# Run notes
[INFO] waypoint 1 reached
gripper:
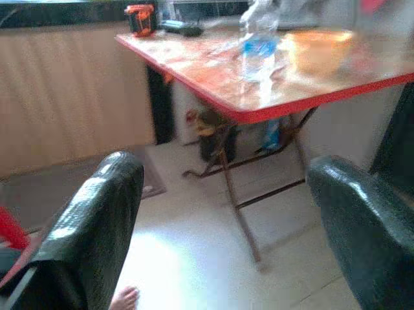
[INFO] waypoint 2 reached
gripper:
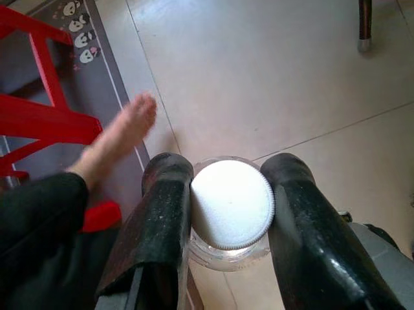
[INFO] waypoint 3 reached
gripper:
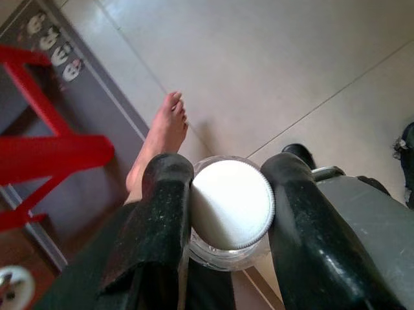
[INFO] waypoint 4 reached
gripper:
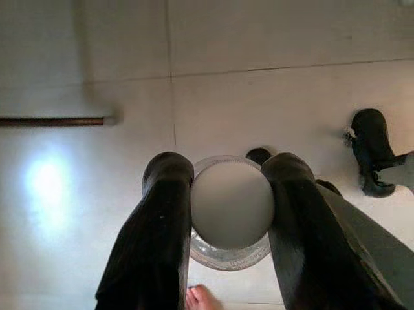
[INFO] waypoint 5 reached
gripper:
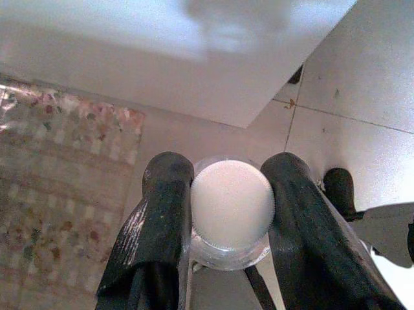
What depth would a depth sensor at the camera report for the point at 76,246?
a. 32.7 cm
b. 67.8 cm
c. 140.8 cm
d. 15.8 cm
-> b
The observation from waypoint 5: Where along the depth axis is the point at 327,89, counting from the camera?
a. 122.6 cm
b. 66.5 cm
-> b
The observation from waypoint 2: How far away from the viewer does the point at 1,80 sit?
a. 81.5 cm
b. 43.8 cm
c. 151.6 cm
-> a
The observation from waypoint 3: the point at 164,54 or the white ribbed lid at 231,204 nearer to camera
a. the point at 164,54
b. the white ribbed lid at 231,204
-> b
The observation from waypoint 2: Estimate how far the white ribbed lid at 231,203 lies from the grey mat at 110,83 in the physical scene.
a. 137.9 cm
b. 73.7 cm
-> b
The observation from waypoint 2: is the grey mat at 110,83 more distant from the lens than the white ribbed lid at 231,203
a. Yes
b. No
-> a
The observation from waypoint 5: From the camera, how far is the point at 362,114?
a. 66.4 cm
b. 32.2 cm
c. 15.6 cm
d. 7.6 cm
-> a
